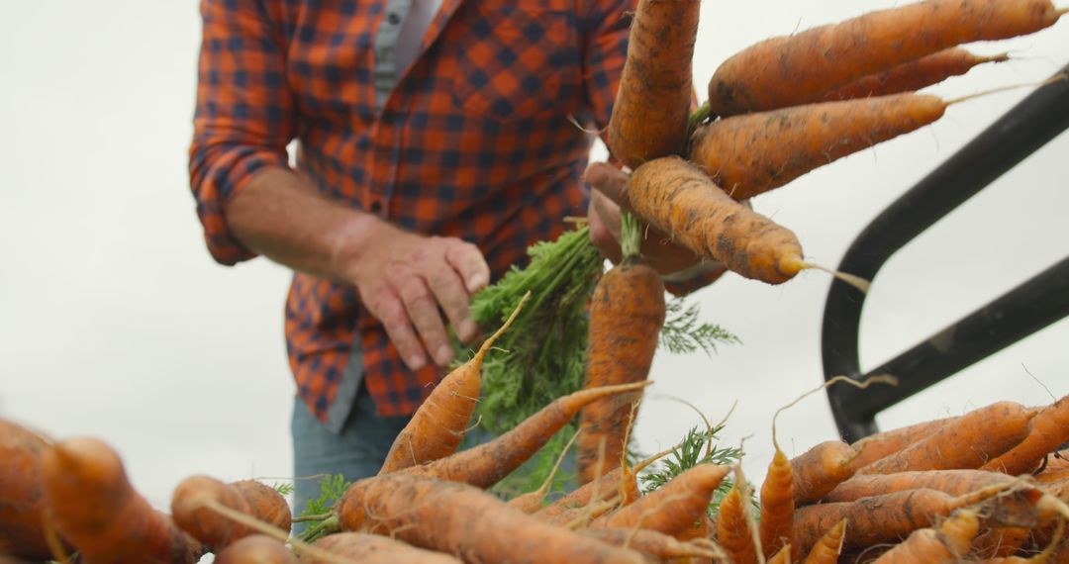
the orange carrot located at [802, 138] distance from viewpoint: 93.4 cm
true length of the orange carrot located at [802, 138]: 16.5 cm
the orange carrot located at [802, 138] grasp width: 4.3 cm
